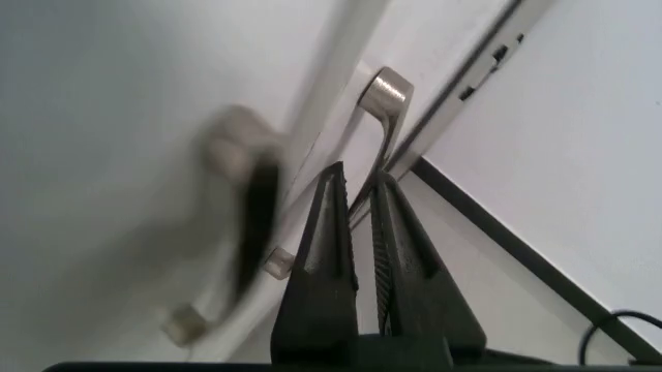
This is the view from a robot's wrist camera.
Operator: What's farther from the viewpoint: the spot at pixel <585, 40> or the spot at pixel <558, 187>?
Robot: spot at pixel <558, 187>
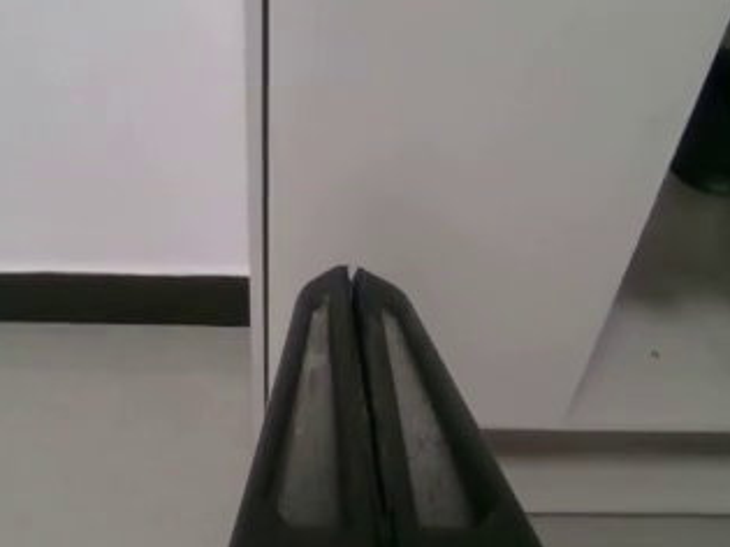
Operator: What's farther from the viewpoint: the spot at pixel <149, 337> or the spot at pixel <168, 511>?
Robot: spot at pixel <149, 337>
